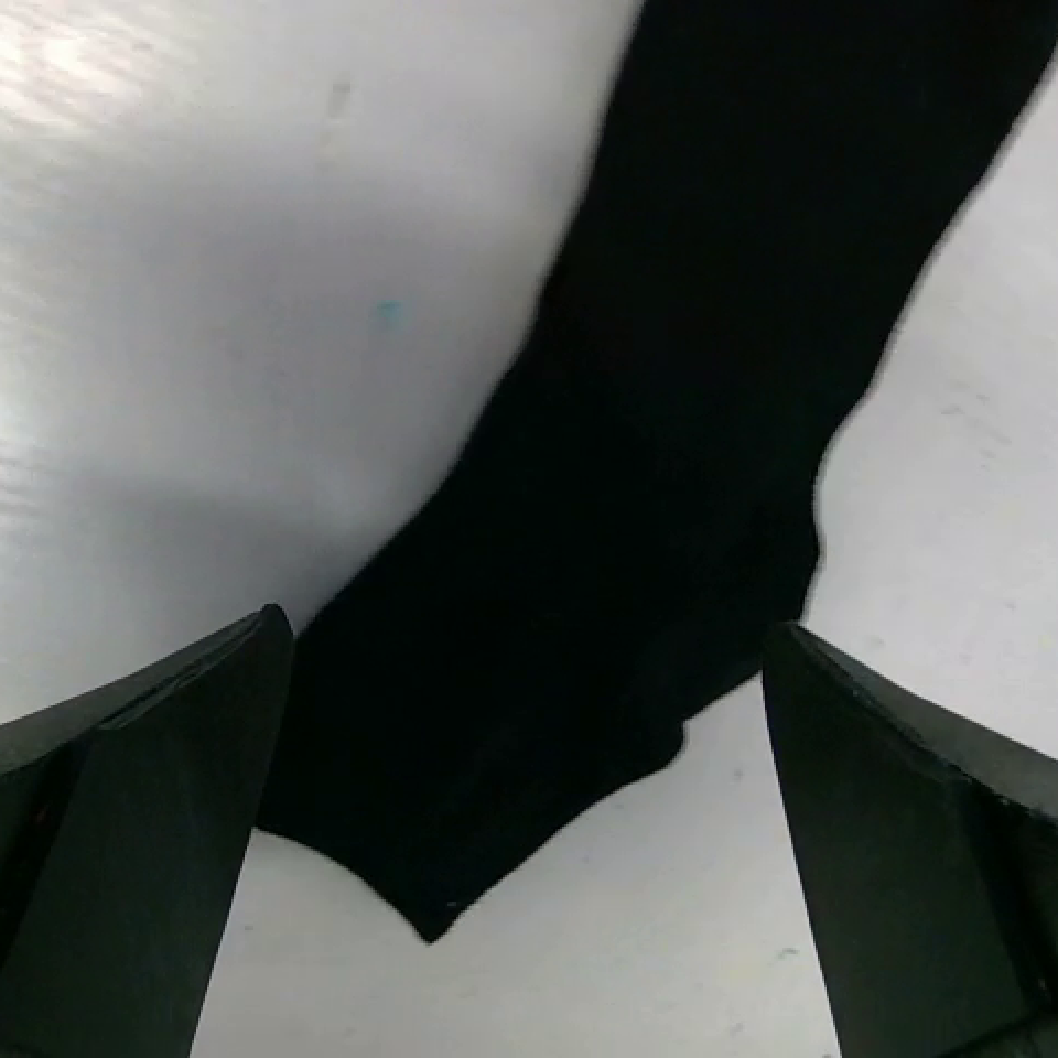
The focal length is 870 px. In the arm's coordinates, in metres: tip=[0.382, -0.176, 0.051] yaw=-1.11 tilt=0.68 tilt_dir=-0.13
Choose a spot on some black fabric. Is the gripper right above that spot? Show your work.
Black fabric: at (602, 560)
Spot straight below the gripper: (458, 565)
Gap right in the image ~ 0.032 m
Gap up in the image ~ -0.003 m
Image right, in the arm's axes = (cos(yaw), sin(yaw)) = (cos(-1.11), sin(-1.11)) = (0.445, -0.896)
Image up, in the arm's axes = (-sin(yaw), cos(yaw)) = (0.896, 0.445)
Move = gap right * image right + gap up * image up = 0.032 * (0.445, -0.896) + (-0.003) * (0.896, 0.445) = (0.012, -0.030) m
New position = tip + move = (0.382, -0.176) + (0.012, -0.030) = (0.394, -0.206) m
Length of the move = sqrt(0.012**2 + (-0.030)**2) = 0.032 m
Lined up (within 0.02 m)? 0.032 >= 0.02, so no
